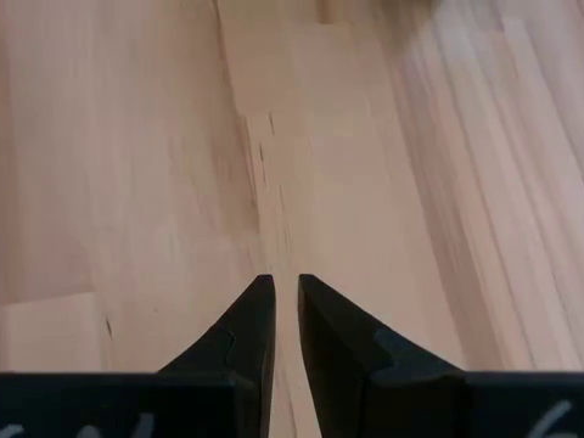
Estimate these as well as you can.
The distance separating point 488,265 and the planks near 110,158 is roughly 0.248 m.
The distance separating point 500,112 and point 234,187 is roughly 0.215 m.
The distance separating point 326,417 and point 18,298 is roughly 0.171 m.
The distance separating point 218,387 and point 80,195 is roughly 0.200 m.
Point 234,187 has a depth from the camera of 0.230 m.
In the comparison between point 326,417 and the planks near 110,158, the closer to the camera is point 326,417.
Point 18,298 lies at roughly 0.181 m from the camera.
